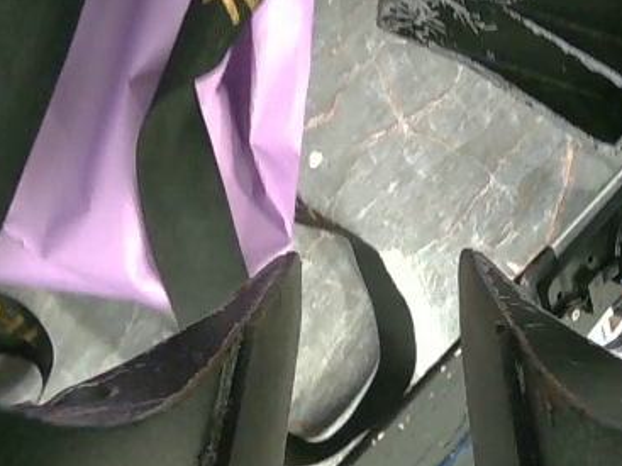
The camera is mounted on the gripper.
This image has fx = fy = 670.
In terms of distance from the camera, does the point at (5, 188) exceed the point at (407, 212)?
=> no
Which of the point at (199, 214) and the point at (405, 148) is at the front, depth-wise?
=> The point at (199, 214), I think.
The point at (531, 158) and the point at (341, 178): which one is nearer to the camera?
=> The point at (341, 178), I think.
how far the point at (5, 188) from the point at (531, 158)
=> Close to 12.3 inches.
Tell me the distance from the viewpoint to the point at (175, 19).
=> The depth is 7.1 inches.
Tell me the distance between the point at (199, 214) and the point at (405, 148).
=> Around 6.5 inches, point to point.
